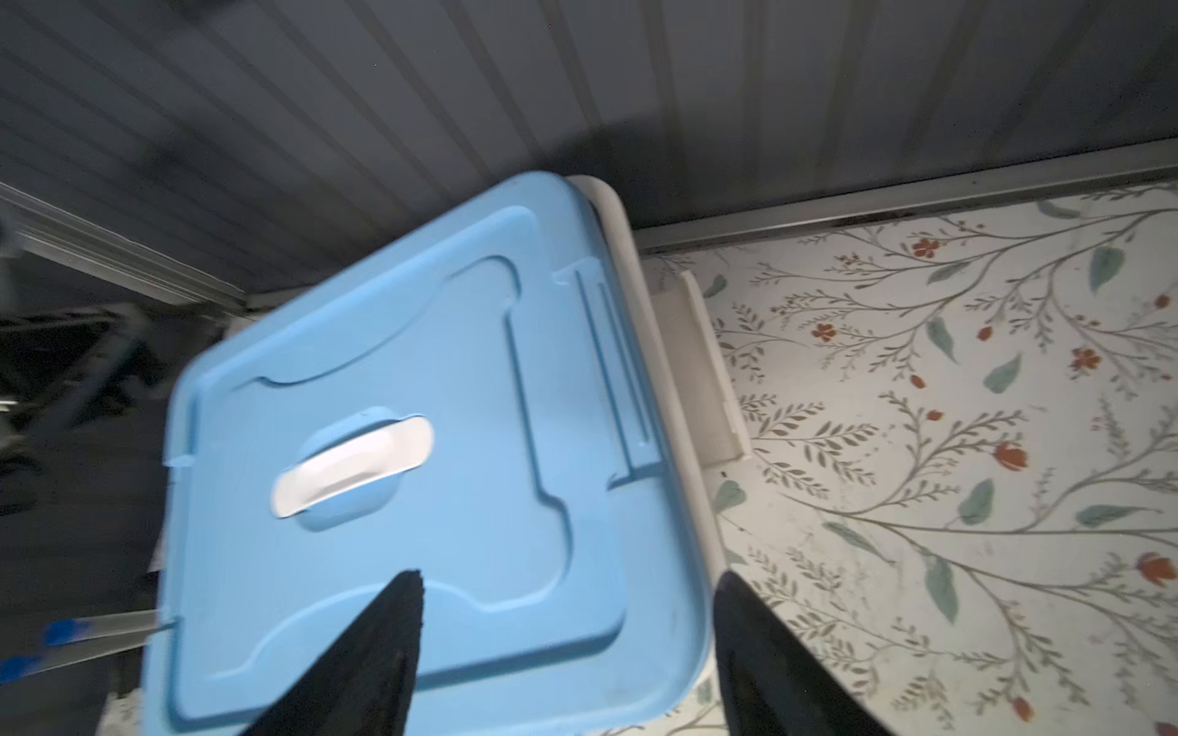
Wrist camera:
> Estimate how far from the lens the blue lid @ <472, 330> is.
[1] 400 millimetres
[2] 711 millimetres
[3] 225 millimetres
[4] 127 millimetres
3
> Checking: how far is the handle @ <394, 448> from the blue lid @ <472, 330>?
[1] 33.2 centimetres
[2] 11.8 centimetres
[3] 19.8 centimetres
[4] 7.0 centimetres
4
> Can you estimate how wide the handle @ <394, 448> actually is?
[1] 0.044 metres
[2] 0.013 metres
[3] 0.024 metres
3
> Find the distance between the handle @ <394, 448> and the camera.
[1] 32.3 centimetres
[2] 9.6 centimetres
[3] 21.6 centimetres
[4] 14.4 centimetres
3
